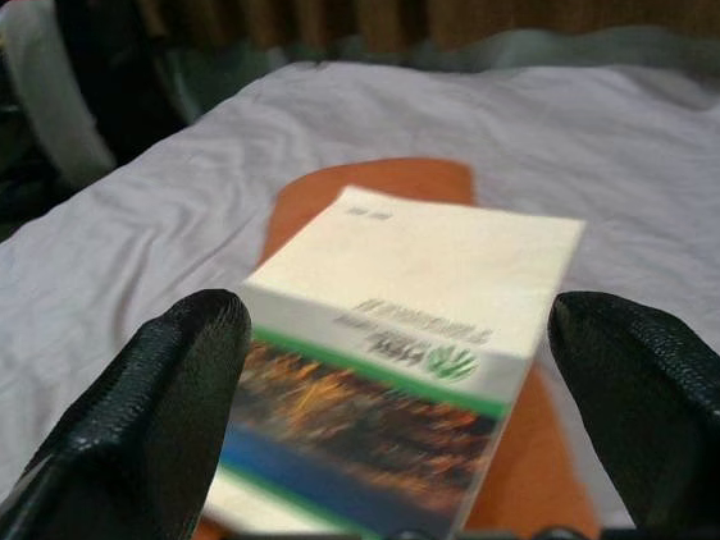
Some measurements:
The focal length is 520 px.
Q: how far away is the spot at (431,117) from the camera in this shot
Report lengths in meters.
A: Approximately 0.835 m
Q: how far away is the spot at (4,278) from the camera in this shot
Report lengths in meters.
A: Approximately 0.633 m
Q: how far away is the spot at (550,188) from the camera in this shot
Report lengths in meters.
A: Approximately 0.625 m
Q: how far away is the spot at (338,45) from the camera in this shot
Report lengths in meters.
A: Approximately 1.045 m
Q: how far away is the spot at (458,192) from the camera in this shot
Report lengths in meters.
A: Approximately 0.502 m
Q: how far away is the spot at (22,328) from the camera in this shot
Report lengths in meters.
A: Approximately 0.543 m
